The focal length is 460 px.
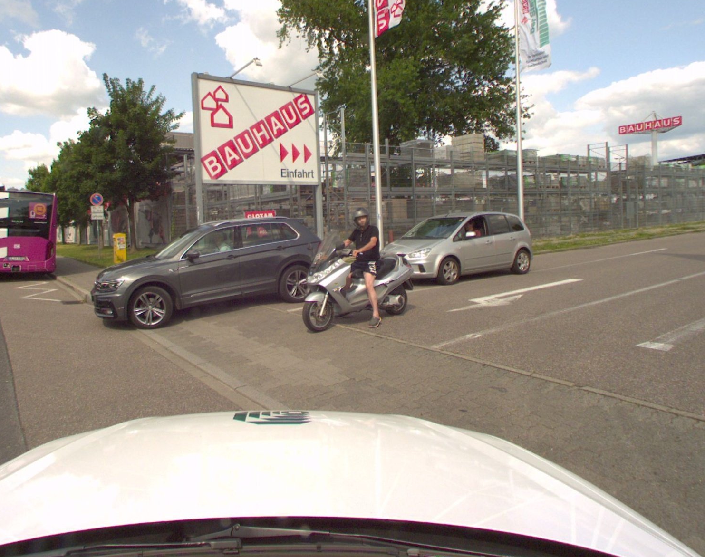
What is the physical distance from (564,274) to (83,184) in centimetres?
2265

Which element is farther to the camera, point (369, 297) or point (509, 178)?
point (509, 178)

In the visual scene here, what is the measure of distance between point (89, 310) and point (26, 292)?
4446 mm

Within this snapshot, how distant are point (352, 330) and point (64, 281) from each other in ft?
37.4

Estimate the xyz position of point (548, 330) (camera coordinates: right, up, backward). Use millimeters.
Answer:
(2245, -585, -6163)

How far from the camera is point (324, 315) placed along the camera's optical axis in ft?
22.0

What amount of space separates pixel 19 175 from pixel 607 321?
177 feet

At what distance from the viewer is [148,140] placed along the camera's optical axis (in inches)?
896

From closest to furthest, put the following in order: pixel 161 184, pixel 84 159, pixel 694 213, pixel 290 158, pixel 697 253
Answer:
pixel 290 158 → pixel 697 253 → pixel 84 159 → pixel 161 184 → pixel 694 213

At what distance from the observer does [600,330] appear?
623cm

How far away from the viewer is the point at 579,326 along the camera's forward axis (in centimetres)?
639

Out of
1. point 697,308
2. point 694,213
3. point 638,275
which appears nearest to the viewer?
point 697,308

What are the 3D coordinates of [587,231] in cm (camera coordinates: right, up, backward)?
(1248, 272, -2831)

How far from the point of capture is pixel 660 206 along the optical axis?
35.6 metres

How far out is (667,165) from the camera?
39057 millimetres

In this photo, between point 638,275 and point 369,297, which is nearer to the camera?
point 369,297

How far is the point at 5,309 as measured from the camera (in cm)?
846

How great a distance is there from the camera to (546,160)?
2536cm

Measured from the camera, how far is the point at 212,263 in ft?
25.3

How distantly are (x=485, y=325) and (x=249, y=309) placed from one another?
3798 mm

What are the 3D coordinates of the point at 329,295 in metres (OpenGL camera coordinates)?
(-0.38, -0.23, -6.60)

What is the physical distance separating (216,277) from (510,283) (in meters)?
6.10

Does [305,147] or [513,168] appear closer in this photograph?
[305,147]
